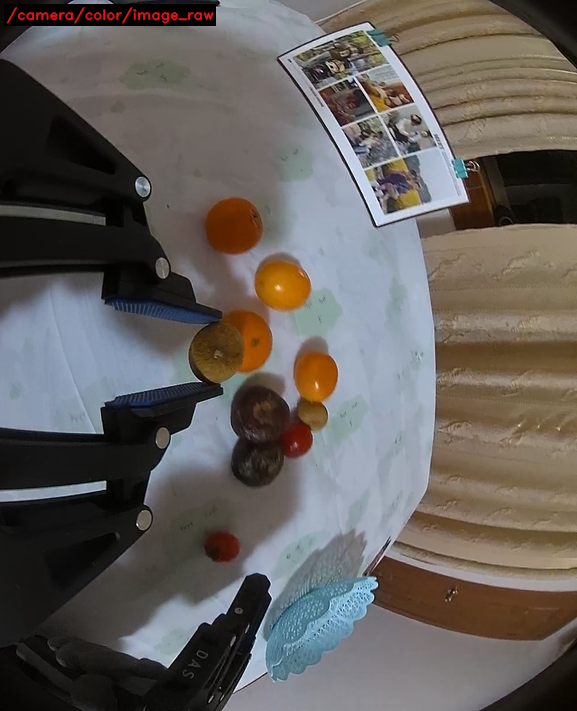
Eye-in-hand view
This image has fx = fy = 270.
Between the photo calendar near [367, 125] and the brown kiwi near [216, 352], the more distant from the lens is the photo calendar.
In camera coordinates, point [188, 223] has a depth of 16.2 cm.
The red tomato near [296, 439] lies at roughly 20.9 cm from the camera.
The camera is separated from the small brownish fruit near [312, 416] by 22.2 cm.
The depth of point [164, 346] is 15.6 cm.
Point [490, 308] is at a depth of 47.0 cm.
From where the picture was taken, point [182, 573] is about 15.3 cm away.
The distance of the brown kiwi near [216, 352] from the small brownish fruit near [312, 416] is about 13.2 cm.
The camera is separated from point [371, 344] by 32.0 cm.
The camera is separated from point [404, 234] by 37.5 cm.
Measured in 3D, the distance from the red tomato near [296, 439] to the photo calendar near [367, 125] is 37.0 cm.
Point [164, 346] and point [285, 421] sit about 9.7 cm from each other.
